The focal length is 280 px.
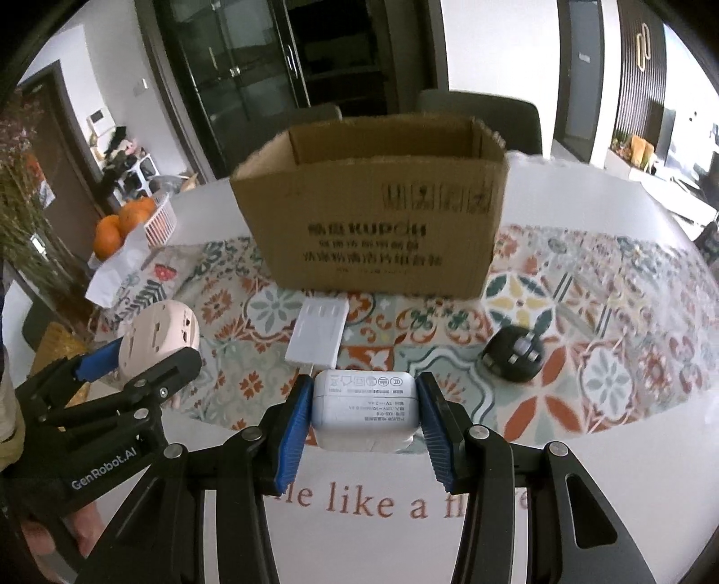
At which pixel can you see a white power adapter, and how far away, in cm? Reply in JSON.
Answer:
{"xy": [365, 407], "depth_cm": 9.6}

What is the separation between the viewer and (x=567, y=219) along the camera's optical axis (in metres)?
0.340

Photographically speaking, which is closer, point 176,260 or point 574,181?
point 176,260

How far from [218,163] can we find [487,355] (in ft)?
6.377

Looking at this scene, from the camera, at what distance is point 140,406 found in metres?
0.083

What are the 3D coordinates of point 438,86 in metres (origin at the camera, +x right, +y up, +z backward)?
(0.352, 1.049, -0.958)

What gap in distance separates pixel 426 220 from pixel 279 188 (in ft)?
0.401

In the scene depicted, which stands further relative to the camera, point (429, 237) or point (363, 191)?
point (429, 237)

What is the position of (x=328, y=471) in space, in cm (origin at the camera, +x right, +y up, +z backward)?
(-2.9, -13.4, -19.9)

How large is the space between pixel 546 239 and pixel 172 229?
27.89 inches

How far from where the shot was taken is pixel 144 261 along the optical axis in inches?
12.62

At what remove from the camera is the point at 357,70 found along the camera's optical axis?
6.857 ft

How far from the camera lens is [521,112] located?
53.4 cm

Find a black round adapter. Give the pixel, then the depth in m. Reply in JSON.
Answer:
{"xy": [512, 353], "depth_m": 0.209}

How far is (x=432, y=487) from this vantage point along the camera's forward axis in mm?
179

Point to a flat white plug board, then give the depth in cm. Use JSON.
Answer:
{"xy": [318, 335], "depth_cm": 26.1}

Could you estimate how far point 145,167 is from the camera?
4.091ft

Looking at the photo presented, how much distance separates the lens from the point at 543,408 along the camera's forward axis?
19.8cm

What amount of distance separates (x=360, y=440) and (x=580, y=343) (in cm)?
26.2

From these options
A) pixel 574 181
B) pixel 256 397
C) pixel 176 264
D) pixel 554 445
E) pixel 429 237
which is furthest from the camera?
pixel 574 181
